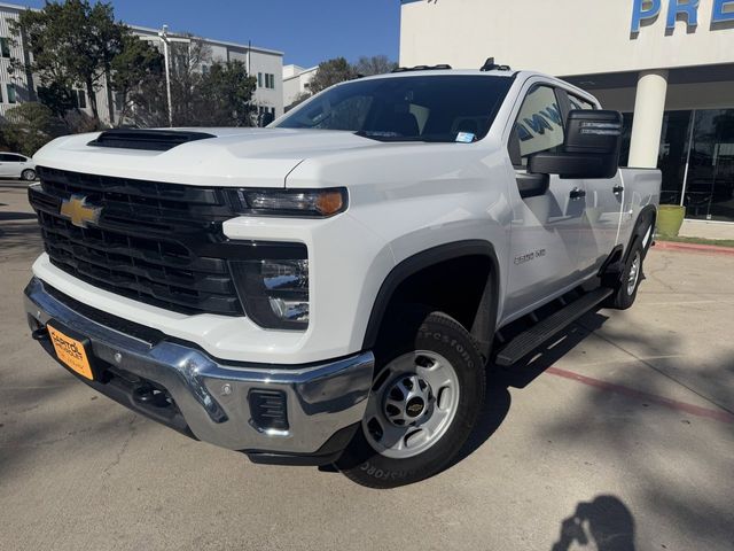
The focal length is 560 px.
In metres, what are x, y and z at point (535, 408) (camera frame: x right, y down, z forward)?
(1.07, 0.84, 3.56)

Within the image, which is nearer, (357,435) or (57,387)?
(357,435)

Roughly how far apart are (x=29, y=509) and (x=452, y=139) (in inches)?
104

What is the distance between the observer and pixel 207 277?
201cm

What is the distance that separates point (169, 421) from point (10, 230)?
995 cm

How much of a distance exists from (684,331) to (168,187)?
501 centimetres

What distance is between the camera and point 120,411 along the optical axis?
3365 millimetres

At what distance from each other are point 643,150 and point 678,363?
30.9 ft

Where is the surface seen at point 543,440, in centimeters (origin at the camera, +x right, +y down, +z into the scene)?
(100, 93, 317)

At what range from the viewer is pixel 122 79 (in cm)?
4216

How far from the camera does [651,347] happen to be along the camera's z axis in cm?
482

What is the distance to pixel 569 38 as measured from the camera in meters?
12.2

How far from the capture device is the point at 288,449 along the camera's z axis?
2.05 meters

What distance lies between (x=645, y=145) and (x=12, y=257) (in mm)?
12272

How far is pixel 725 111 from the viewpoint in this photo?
13258 millimetres

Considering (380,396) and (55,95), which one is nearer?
(380,396)

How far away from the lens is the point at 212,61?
50.5 m

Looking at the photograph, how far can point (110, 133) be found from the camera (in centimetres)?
264

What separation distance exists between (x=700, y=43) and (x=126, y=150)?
39.5 ft

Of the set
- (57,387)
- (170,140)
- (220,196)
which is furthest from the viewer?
(57,387)

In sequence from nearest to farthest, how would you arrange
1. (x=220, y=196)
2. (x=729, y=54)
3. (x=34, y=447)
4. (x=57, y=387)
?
(x=220, y=196), (x=34, y=447), (x=57, y=387), (x=729, y=54)

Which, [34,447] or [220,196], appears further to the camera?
[34,447]

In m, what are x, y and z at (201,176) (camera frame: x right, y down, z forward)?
(-0.57, -0.34, 1.93)
